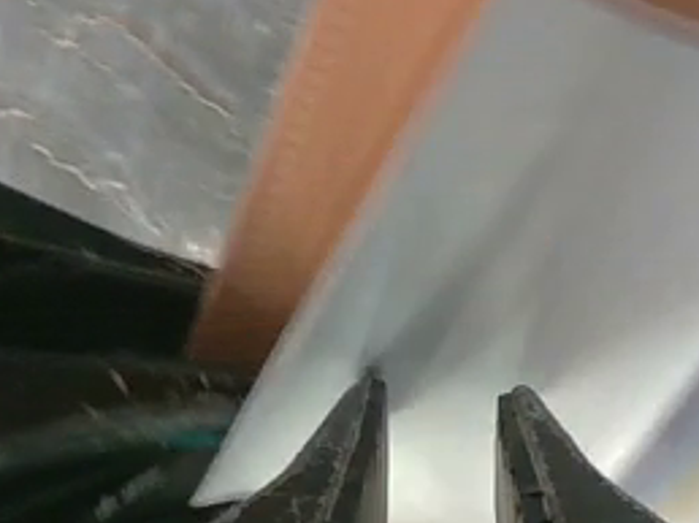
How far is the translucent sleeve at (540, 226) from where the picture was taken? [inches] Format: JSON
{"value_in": 5.9}
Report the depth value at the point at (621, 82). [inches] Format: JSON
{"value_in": 5.5}
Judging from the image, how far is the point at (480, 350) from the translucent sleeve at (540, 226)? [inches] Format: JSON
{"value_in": 0.9}
